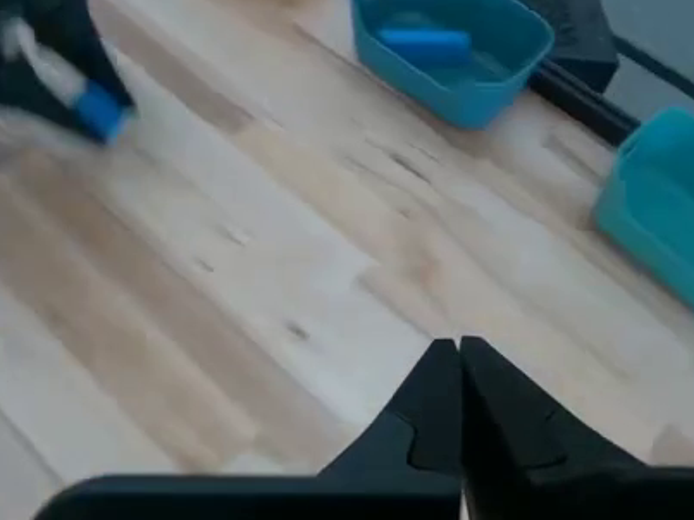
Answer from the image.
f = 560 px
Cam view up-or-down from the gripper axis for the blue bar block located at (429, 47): up
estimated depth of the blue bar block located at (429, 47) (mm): 470
